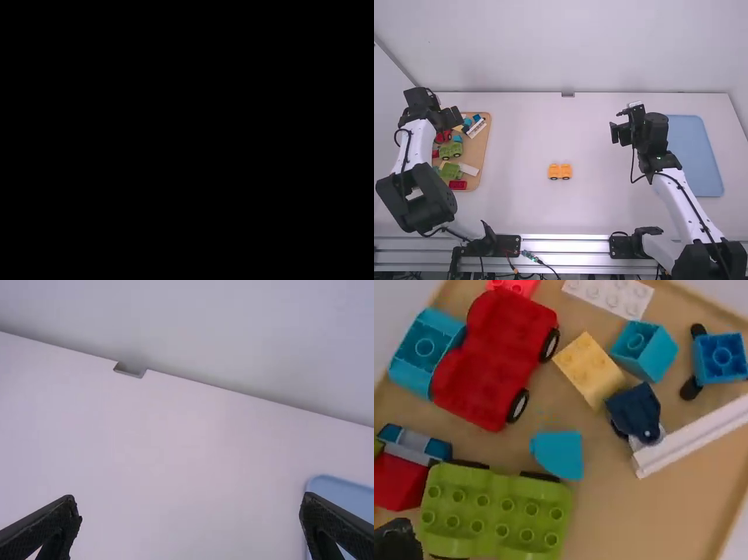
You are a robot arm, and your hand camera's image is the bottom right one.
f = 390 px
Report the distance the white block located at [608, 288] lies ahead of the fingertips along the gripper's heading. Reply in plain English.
For the fingertips to be even with the white block located at [608, 288], the arm must advance 23 centimetres.
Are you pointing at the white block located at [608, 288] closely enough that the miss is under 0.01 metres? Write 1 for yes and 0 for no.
0
